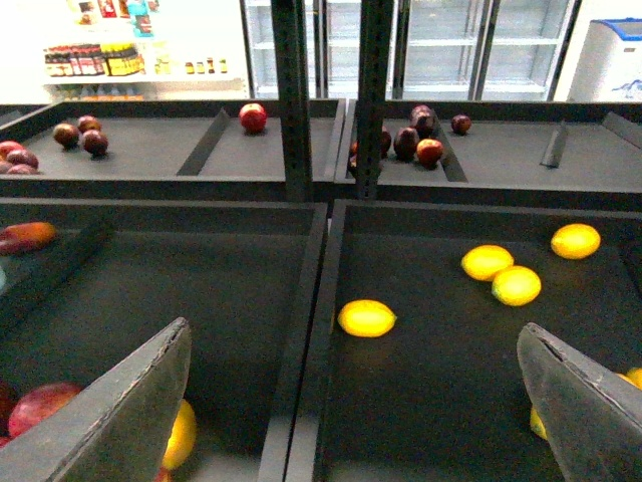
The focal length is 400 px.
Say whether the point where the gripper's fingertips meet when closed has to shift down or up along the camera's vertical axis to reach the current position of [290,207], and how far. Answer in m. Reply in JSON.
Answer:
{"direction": "up", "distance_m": 0.104}

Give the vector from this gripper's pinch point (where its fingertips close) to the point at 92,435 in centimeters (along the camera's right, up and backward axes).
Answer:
(-4.5, -0.8, 3.7)

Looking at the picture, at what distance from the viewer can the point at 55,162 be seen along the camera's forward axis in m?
1.256

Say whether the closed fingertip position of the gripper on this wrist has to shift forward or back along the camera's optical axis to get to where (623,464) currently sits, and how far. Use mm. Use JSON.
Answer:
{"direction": "back", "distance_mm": 30}

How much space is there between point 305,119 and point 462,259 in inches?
16.33

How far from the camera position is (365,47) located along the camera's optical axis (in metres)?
0.722

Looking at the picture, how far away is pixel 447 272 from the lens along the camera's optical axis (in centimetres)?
76.1

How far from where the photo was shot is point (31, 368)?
1.951 ft

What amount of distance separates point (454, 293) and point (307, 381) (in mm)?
348

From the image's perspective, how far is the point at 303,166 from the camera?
33.52 inches

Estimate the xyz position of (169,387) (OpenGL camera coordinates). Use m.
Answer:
(-0.033, -0.031, -0.087)

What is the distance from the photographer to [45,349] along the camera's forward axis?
628 mm

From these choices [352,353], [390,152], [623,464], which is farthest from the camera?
[390,152]

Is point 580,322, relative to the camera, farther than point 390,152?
No

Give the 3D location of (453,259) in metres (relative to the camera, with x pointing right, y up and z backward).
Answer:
(0.265, -0.027, -0.797)

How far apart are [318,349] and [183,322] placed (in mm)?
453

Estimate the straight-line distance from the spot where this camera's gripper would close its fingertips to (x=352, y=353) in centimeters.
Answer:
52.3

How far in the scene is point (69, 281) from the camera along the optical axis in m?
0.763

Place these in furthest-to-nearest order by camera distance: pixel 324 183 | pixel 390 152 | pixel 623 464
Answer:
1. pixel 390 152
2. pixel 324 183
3. pixel 623 464

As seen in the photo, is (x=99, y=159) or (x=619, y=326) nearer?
(x=619, y=326)

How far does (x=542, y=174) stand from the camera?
1.138 m

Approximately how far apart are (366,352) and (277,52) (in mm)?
558

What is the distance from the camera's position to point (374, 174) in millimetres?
849

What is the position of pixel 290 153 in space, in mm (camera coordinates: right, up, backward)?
(-65, 195, -841)

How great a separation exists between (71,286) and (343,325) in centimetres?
52.7

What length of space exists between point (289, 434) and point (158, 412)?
1.276 feet

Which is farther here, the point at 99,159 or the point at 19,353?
the point at 99,159
